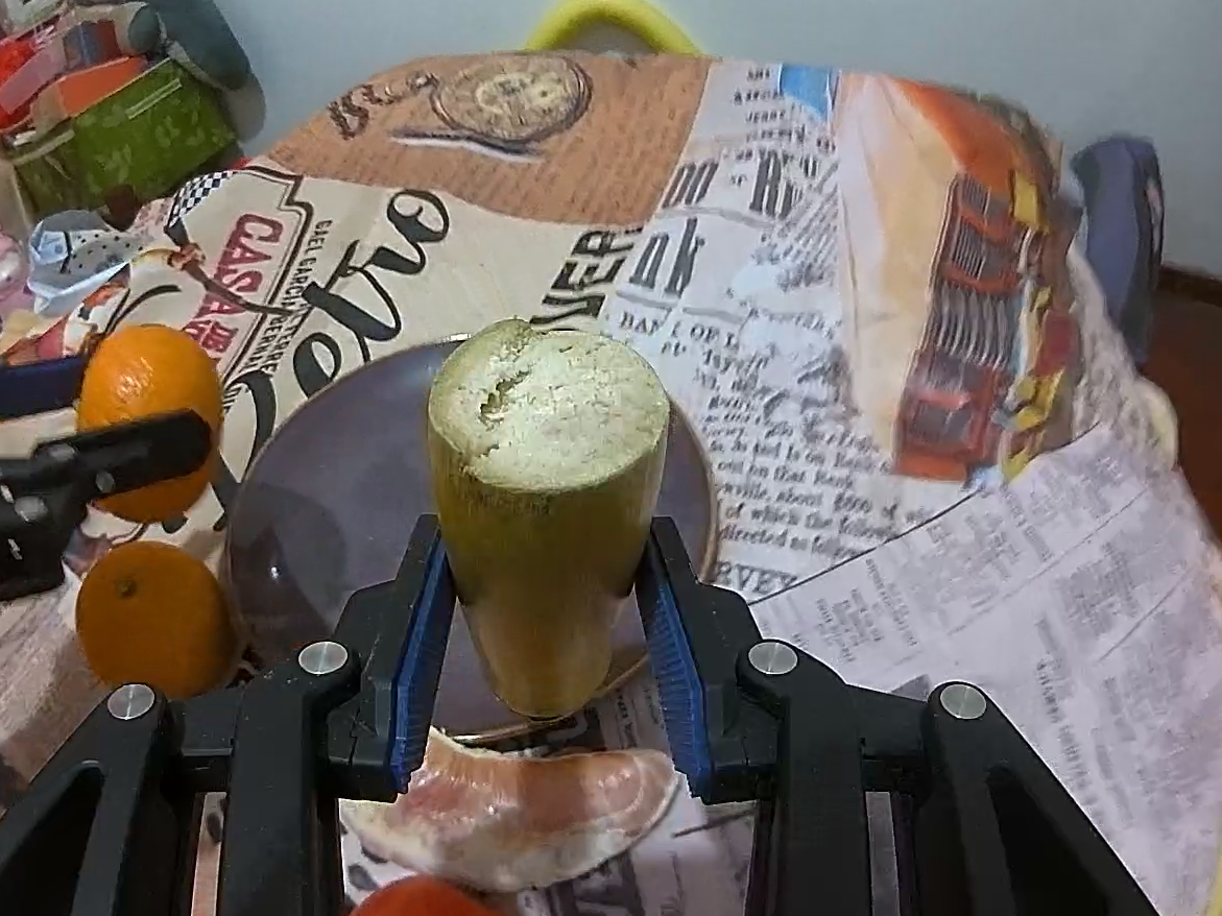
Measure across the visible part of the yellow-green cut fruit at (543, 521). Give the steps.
Actual span: about 3.2 cm
Edge pixels: (435, 503), (645, 539)
Apparent span = sqrt((645 - 435)^2 + (539 - 503)^2) = 213 px
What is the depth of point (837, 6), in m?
0.949
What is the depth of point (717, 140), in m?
0.424
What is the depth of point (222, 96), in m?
1.424
